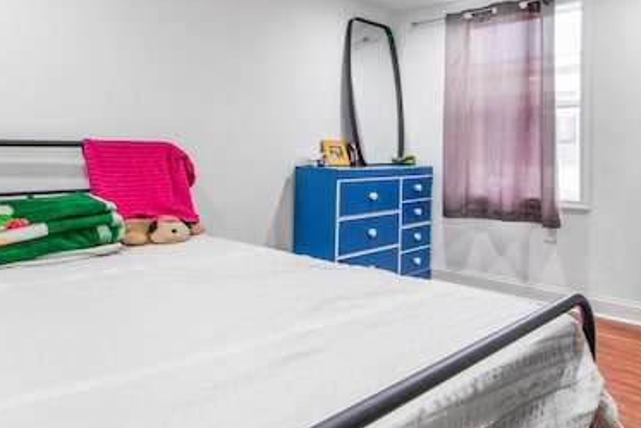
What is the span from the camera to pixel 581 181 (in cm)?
357

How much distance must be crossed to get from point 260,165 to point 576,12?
240 centimetres

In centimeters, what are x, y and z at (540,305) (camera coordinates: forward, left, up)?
(143, -58, -24)

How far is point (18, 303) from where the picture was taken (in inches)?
54.4

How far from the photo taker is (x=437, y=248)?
434cm

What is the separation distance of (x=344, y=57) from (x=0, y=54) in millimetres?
2448

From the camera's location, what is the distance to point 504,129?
3.74 metres

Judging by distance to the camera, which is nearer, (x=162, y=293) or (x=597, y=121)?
(x=162, y=293)

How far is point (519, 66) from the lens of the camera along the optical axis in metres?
3.62

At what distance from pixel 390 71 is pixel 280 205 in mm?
1680

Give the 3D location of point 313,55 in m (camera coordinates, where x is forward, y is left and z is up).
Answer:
(3.66, 0.05, 1.16)

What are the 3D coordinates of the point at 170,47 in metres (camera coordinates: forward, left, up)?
(2.75, 0.84, 0.93)

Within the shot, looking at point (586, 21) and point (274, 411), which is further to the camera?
point (586, 21)

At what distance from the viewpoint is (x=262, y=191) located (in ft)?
11.0

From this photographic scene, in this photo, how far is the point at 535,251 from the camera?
3.83 meters

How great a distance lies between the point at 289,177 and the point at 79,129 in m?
1.49

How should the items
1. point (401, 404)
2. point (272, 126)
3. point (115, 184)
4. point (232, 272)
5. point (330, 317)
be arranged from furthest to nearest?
point (272, 126), point (115, 184), point (232, 272), point (330, 317), point (401, 404)

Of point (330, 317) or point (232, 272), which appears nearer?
point (330, 317)

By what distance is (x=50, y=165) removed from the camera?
232 centimetres

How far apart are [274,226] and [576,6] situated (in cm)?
254

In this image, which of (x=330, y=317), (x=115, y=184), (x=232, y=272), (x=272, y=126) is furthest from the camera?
(x=272, y=126)

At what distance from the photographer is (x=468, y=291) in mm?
1575

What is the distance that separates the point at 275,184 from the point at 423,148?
150 cm
